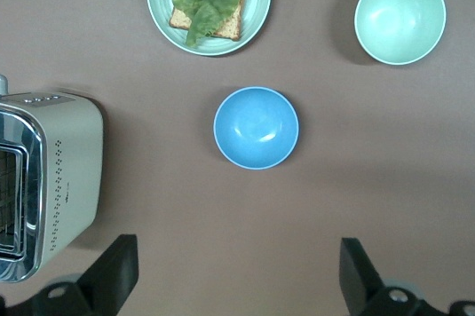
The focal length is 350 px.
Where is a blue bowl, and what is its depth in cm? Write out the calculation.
Position in the image: (255, 127)
Edge pixels: (214, 127), (298, 127)
Size in pixels = 298 - 214 = 84 px
Actual size ~ 13.8 cm
Distance = focal length * actual size / size in pixels = 350 * 13.8 / 84 = 57.5 cm
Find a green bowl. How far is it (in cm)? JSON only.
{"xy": [401, 9], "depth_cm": 55.0}
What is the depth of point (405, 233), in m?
0.62
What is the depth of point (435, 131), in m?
0.59
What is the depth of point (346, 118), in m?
0.60
